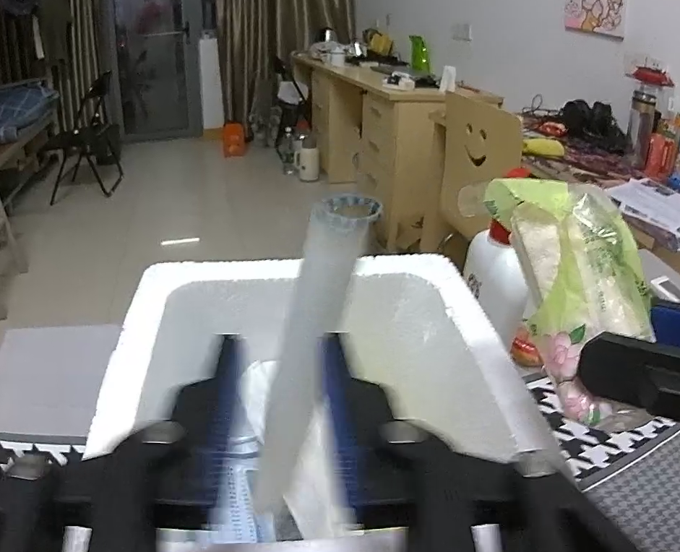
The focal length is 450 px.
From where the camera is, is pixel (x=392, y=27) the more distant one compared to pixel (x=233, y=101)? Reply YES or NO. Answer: NO
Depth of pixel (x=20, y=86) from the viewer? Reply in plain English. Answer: Looks like 2.47 m.
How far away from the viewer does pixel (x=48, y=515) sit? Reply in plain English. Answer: The depth is 0.06 m.
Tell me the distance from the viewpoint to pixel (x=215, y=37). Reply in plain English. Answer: 3.12 m from the camera.
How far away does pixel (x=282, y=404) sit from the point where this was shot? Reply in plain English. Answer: I'd say 0.14 m.
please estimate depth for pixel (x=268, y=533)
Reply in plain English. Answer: The camera is 0.21 m from pixel (x=268, y=533).
